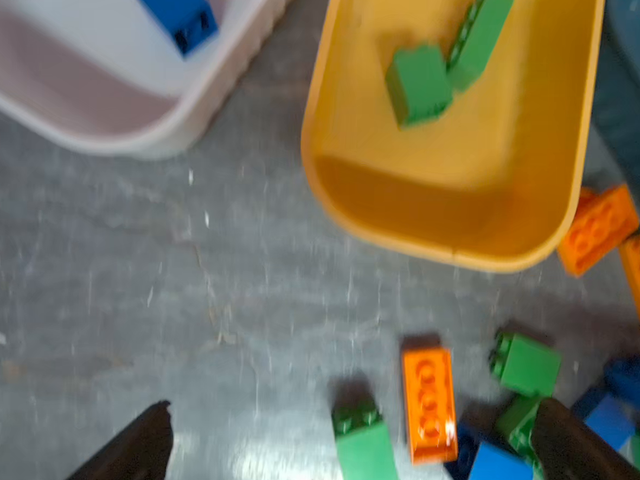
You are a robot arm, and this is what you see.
Suppose the image is rotated 180 degrees. Which of the dark blue brick seen at (601, 411) or the green plastic brick seen at (488, 12) would end up nearer the bottom edge?
Answer: the green plastic brick
If a laser pointer held at the dark blue brick seen at (601, 411) put its dot on the green plastic brick seen at (488, 12), in which direction across the image was it shining, right or left?
Answer: left
Once the picture is rotated 180 degrees, which would have the larger top-origin y pixel value, the green plastic brick seen at (488, 12) or the dark blue brick seen at (601, 411)?
Answer: the green plastic brick
If the image's left-right axis were reversed, which side of the green plastic brick seen at (488, 12) would the dark blue brick seen at (601, 411) be on: left or right?
Answer: left
